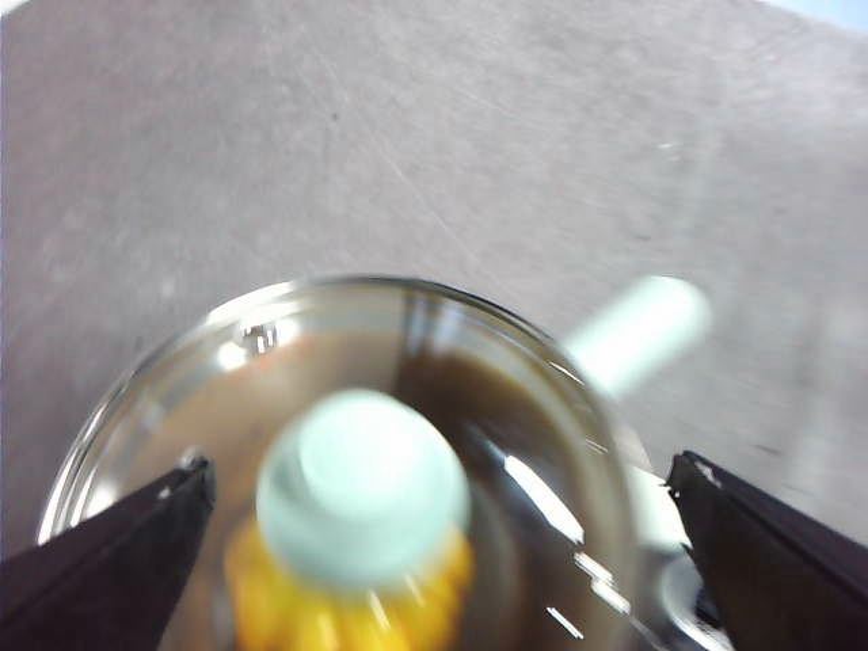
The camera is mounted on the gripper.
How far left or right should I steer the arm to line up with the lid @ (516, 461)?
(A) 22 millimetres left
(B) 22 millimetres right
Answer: (B) 22 millimetres right
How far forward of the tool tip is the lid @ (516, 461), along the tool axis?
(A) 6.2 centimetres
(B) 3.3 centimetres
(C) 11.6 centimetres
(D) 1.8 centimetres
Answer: (A) 6.2 centimetres
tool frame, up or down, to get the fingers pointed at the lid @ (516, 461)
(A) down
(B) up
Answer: (A) down
